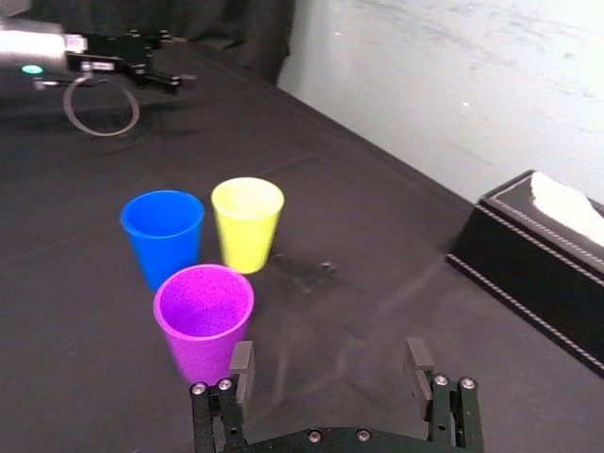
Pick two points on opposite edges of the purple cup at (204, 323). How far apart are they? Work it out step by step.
Physical span ≈ 6.2 cm
Endpoints: (167, 341), (254, 300)
Apparent span = √((254 - 167)² + (341 - 300)²) = 96 px
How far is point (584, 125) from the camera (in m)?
0.620
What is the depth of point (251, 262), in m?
0.371
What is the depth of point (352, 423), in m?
0.286
